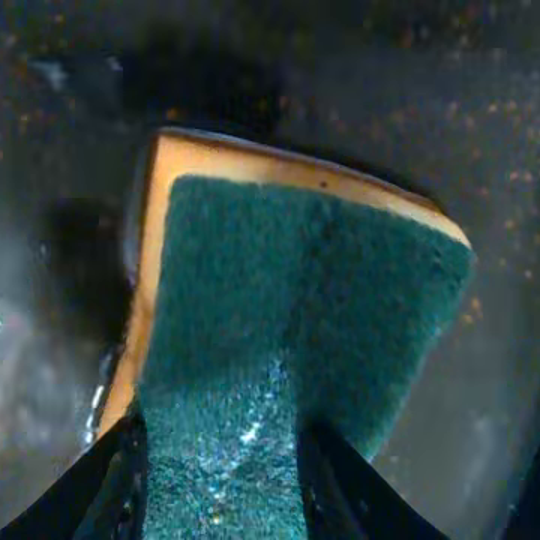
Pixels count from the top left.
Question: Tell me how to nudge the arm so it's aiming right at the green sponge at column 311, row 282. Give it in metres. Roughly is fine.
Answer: right: 0.01 m / up: 0.04 m

